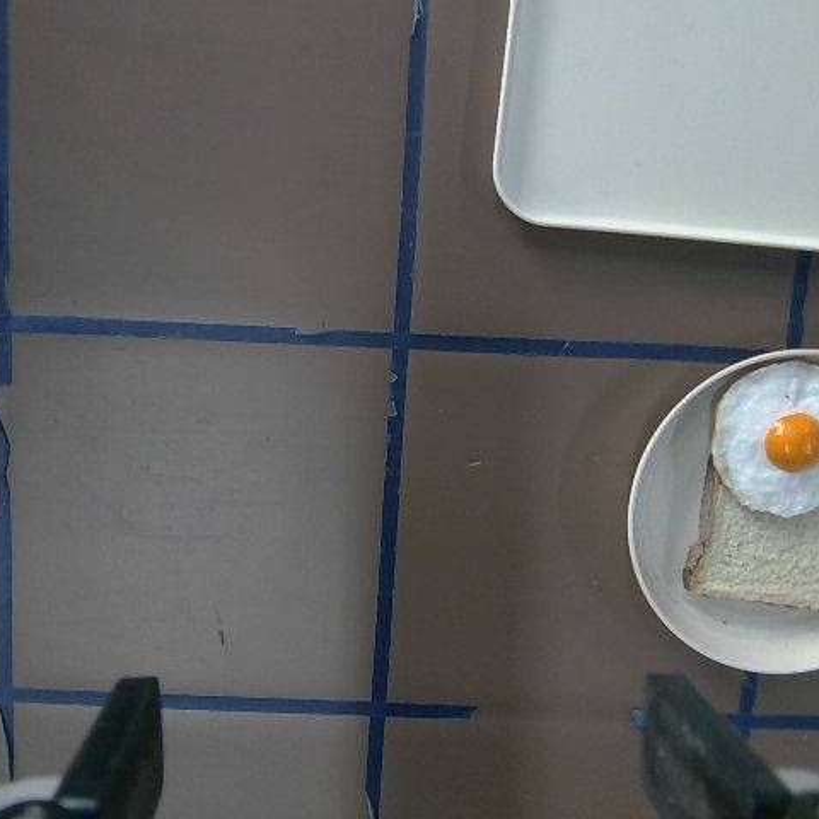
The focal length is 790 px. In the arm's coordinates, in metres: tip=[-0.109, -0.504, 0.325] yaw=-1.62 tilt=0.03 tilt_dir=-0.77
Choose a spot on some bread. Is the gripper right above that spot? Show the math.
Bread: pixel (804, 562)
Going straight down, the gripper lands at: (348, 456)
Error right in the image ≈ 0.279 m
Error up in the image ≈ -0.071 m
Image right, in the arm's axes = (cos(yaw), sin(yaw)) = (cos(-1.62), sin(-1.62)) = (-0.049, -0.999)
Image up, in the arm's axes = (-sin(yaw), cos(yaw)) = (0.999, -0.049)
Move = error right × image right + error up × image up = 0.279 × (-0.049, -0.999) + (-0.071) × (0.999, -0.049) = (-0.085, -0.275) m
Target = tip + move = (-0.109, -0.504) + (-0.085, -0.275) = (-0.194, -0.779) m
Distance to move = √((-0.085)² + (-0.275)²) = 0.288 m
Lined up (within 0.02 m)? 0.288 ≥ 0.02, so no
